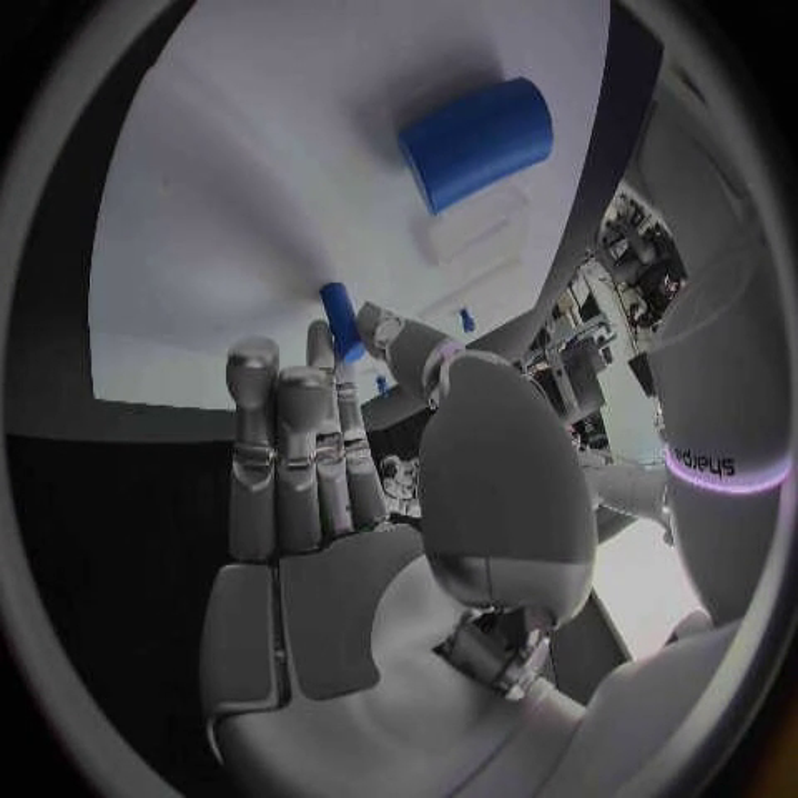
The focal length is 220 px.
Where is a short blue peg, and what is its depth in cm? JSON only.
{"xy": [339, 321], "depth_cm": 12.0}
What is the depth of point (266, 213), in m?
0.08
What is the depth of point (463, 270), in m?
0.17
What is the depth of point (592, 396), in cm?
97.2
